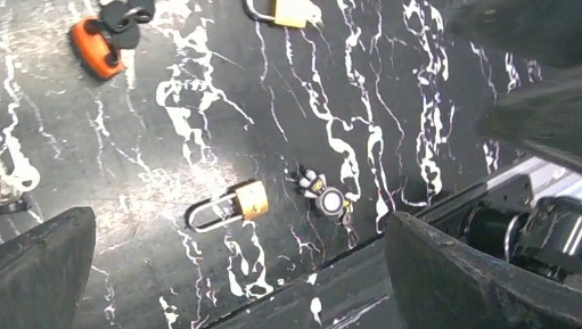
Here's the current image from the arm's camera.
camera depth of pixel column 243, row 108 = 44cm.
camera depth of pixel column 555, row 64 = 21cm.
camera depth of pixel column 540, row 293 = 9cm.
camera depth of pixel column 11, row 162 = 35cm.
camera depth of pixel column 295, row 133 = 47cm.
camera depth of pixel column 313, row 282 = 49cm.
